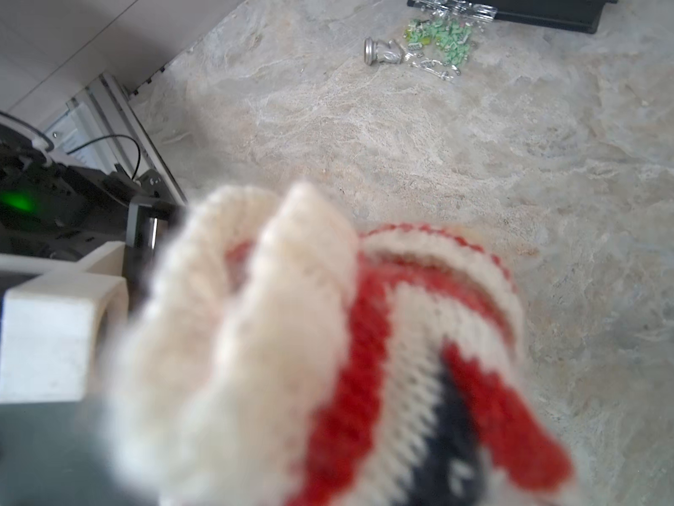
Relative to the camera, is pixel (402, 484) farther off than pixel (206, 64)?
Answer: No
Give the depth of pixel (260, 118) relative to the camera. Report lengths in inches.
Answer: About 17.4 in
Q: distance between pixel (283, 158) and pixel (402, 484) in inches?
Answer: About 16.2 in
